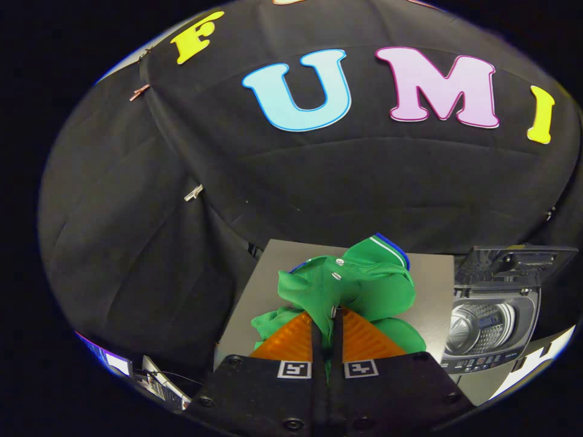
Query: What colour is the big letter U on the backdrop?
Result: Light blue
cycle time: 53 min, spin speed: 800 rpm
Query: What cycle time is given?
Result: The cycle time given is 53 minutes.
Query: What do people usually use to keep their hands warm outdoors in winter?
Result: Gloves or mittens
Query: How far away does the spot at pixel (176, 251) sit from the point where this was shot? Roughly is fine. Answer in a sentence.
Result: The distance from the camera to the spot at pixel (176, 251) is 768 mm.
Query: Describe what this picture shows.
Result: A wide-angle view shows a gripper with orange fingers holding a green garment over a grey surface, with an open washing machine to the right and colourful letters on a black backdrop behind.
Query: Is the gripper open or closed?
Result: Closed, pinching some fabric
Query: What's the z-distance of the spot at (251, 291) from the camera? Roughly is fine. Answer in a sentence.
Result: The spot at (251, 291) sits 363 mm from the camera.
